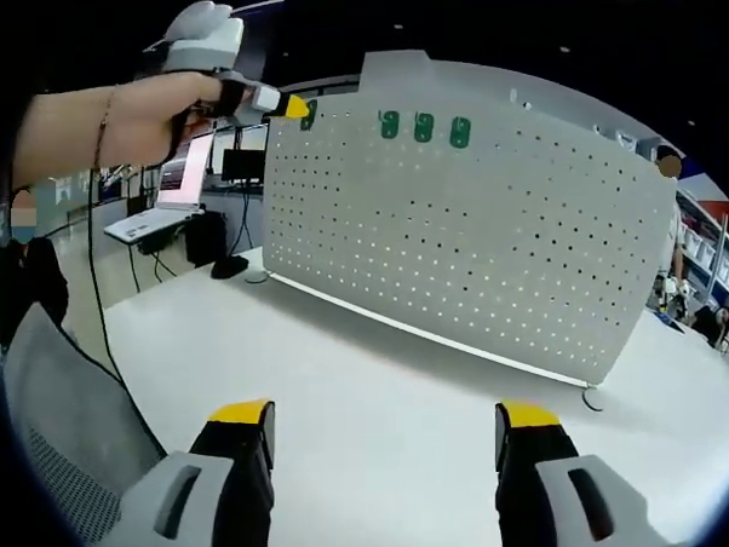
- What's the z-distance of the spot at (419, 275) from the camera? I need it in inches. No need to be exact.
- 15in.
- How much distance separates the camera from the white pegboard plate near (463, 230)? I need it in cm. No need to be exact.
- 33cm.
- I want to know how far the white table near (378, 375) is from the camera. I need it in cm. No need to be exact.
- 31cm.
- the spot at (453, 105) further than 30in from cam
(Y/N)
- N.
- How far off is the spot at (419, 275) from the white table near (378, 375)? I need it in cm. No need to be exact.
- 16cm.
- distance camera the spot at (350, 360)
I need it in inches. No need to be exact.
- 13in.
